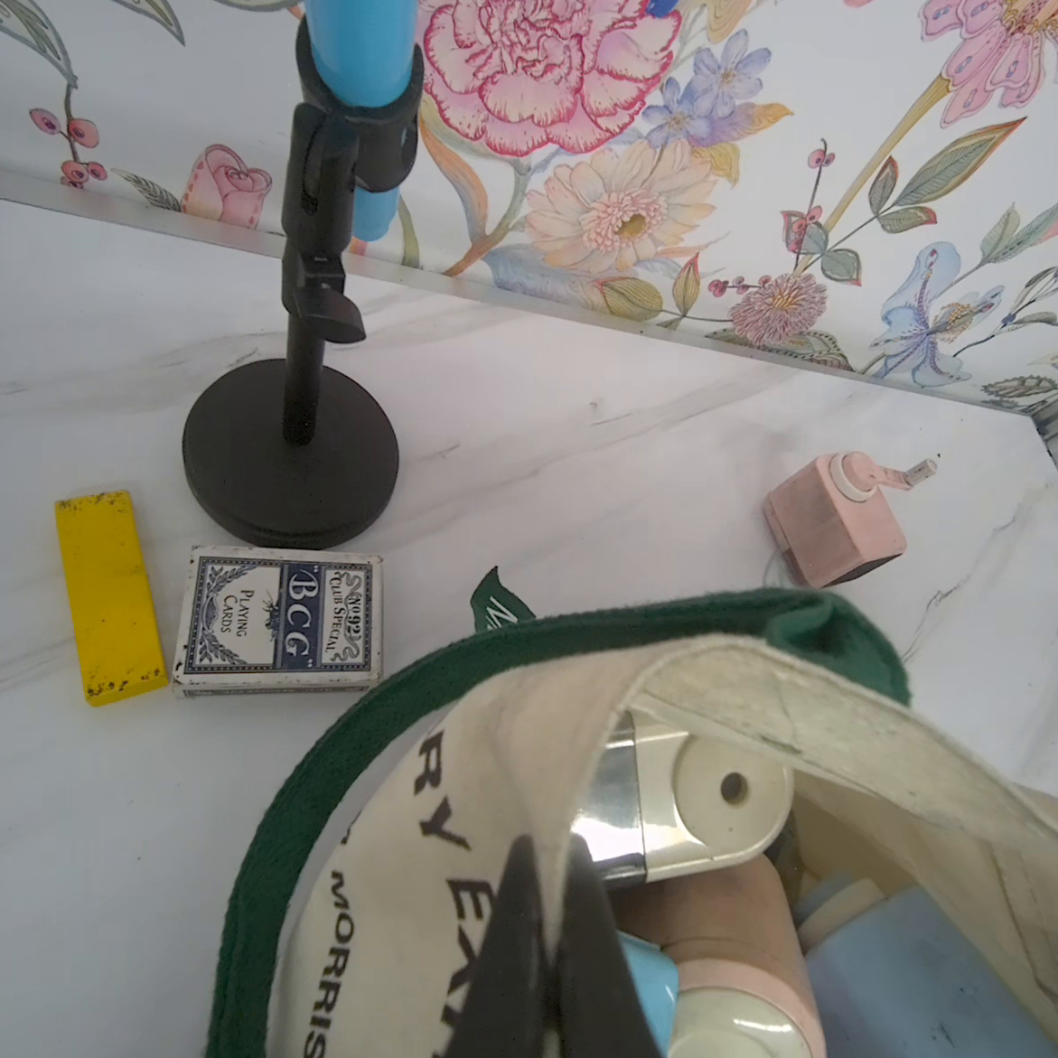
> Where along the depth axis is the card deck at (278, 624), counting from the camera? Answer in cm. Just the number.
28.9
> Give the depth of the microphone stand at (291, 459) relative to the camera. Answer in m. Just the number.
0.326
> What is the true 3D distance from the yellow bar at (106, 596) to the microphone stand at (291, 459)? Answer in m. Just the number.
0.102
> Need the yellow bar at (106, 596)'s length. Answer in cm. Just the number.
9.2
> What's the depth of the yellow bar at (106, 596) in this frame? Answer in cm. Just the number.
27.3
